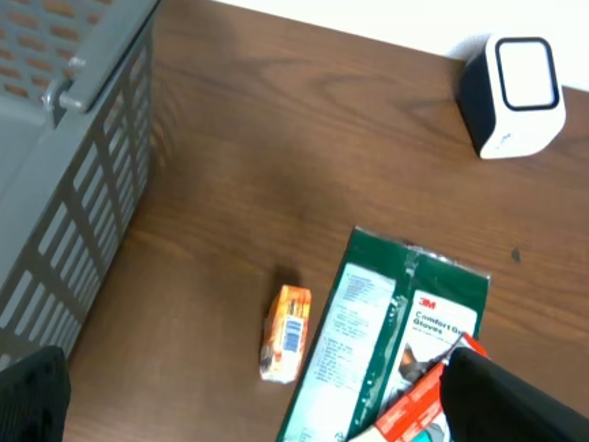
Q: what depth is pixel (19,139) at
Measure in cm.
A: 40.9 cm
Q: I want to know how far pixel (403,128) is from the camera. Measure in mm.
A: 544 mm
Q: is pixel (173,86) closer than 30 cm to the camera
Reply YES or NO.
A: NO
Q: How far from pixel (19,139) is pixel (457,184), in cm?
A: 47.3 cm
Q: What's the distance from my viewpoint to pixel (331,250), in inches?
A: 18.1 in
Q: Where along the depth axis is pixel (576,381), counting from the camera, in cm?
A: 45.7 cm
